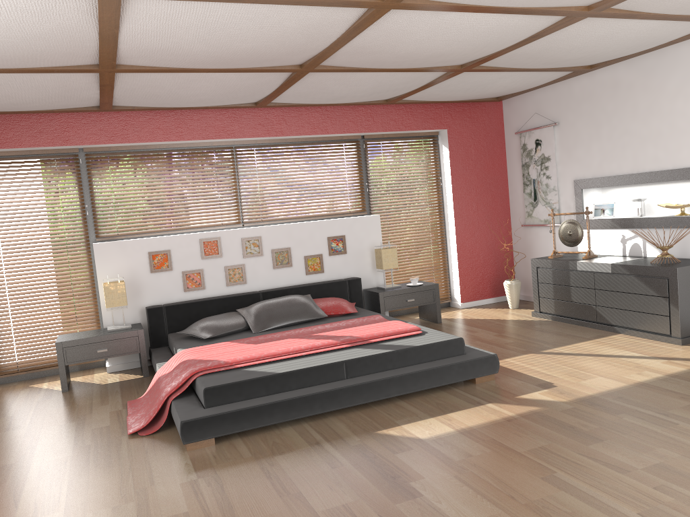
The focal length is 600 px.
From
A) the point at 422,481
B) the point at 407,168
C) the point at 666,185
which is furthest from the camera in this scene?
the point at 407,168

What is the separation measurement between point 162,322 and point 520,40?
151 inches

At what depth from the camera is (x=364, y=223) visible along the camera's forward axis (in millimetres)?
6442

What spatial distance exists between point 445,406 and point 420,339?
648mm

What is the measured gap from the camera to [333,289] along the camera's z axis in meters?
6.13

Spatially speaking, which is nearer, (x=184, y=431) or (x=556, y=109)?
(x=184, y=431)

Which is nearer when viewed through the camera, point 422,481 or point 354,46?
point 422,481

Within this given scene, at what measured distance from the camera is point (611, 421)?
329cm

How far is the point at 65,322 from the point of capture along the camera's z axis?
5623 mm

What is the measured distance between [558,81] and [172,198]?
4045 millimetres

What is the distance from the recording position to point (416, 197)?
7.05 m

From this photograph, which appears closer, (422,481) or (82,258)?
(422,481)

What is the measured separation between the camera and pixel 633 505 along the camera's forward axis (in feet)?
7.91

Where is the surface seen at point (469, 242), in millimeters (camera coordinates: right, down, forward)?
(1471, -187, 7069)

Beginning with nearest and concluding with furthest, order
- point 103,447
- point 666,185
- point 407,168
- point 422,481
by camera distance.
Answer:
point 422,481 → point 103,447 → point 666,185 → point 407,168

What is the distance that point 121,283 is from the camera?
207 inches

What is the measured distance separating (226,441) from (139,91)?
2762mm

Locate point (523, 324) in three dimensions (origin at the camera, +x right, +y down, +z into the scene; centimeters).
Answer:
(175, 65, 588)

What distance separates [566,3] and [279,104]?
9.90 ft

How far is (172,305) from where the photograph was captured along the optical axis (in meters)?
5.54

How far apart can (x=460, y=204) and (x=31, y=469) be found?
5.12 metres

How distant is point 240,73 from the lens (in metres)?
4.41

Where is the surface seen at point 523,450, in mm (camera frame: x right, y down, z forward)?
(906, 970, 3025)
